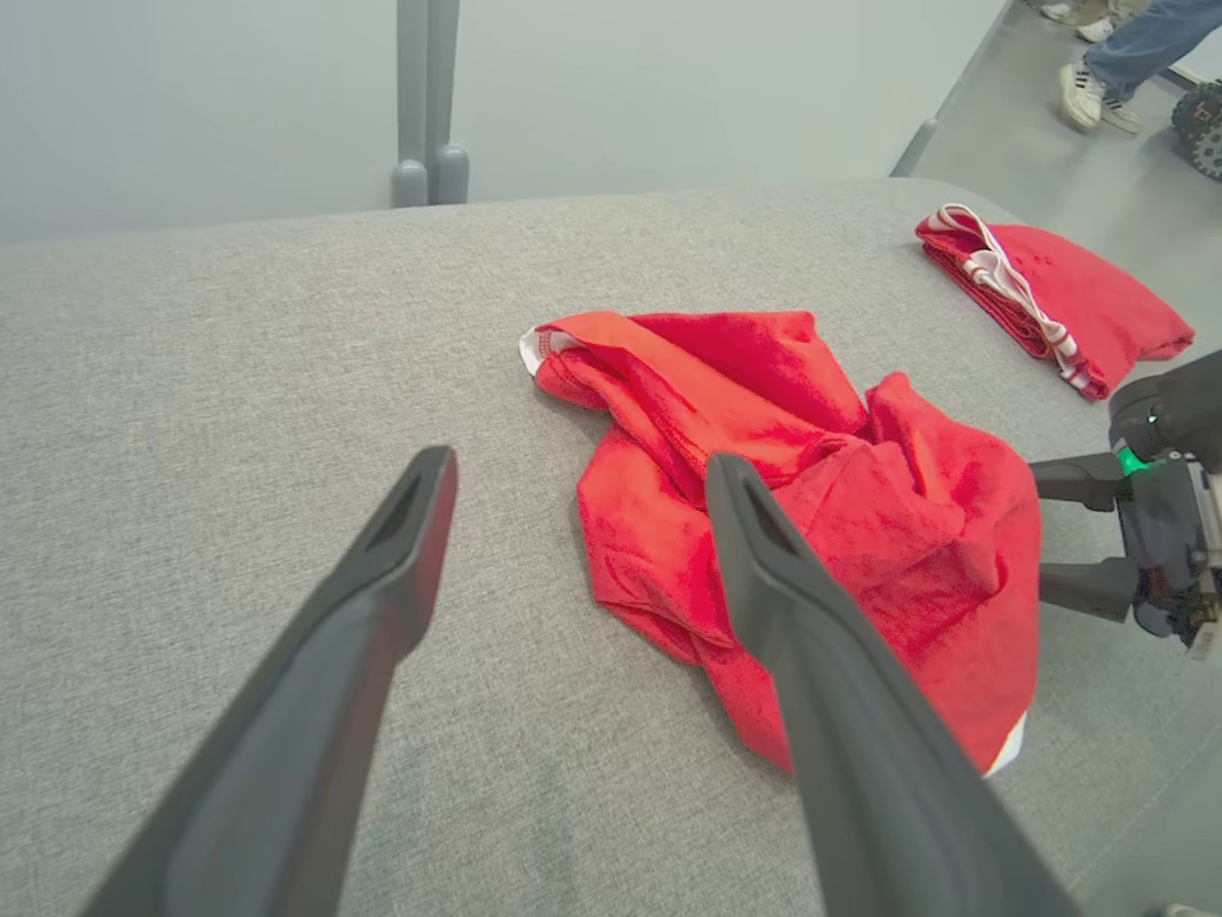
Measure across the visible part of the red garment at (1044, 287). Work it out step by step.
Physical size ≈ 17.3 cm
Edge pixels: (940, 209), (1138, 358)
Apparent size = √((1138 - 940)² + (358 - 209)²) = 248 px
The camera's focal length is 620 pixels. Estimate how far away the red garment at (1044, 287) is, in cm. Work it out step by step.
Depth = focal length × physical size / apparent size = 620 × 17.3 / 248 = 43.2 cm
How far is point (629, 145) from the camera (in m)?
0.768
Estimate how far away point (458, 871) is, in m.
0.190
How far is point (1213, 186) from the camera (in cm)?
181.5
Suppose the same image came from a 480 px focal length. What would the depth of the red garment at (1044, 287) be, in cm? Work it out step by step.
Depth = focal length × physical size / apparent size = 480 × 17.3 / 248 = 33.5 cm
